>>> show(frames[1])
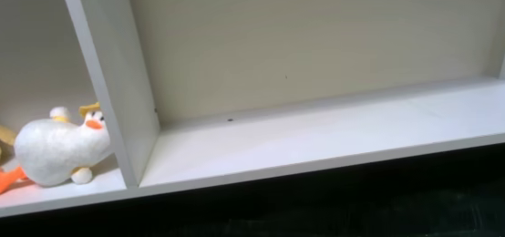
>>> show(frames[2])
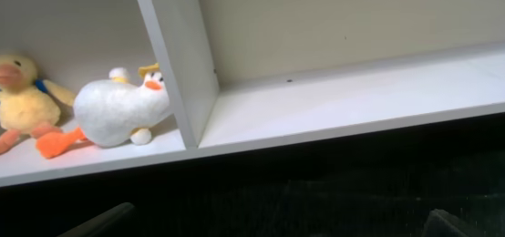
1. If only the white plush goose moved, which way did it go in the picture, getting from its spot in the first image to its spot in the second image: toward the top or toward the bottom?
toward the top
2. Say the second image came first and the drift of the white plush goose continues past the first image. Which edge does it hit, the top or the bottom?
the bottom
